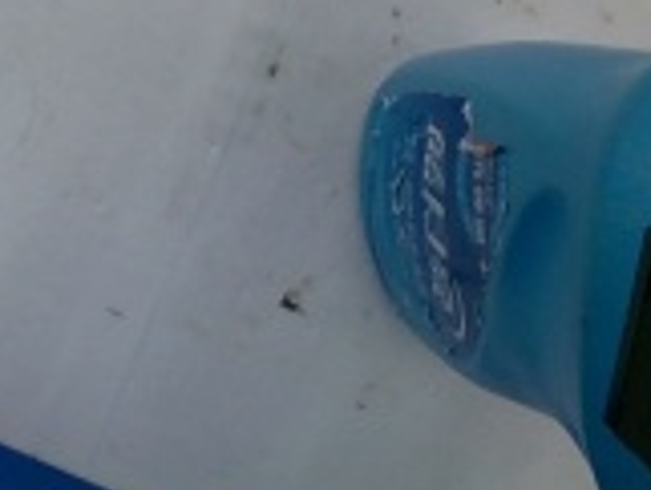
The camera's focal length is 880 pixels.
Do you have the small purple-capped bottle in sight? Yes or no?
no
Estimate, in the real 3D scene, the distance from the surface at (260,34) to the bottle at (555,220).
around 15.3 cm
